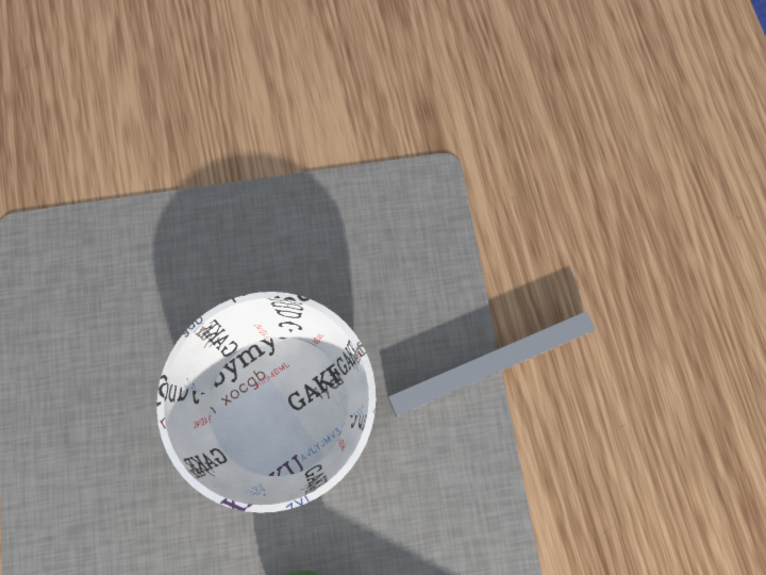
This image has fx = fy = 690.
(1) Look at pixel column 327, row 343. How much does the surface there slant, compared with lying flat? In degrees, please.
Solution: 66
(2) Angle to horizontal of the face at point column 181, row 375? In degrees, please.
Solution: 78
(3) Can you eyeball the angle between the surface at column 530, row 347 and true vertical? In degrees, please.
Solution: 90
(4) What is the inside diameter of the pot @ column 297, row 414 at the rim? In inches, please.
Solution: 4
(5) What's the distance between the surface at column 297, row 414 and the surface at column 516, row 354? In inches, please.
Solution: 5
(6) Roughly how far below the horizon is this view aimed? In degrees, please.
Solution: 76
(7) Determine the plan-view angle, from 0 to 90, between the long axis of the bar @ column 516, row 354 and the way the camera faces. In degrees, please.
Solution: 65
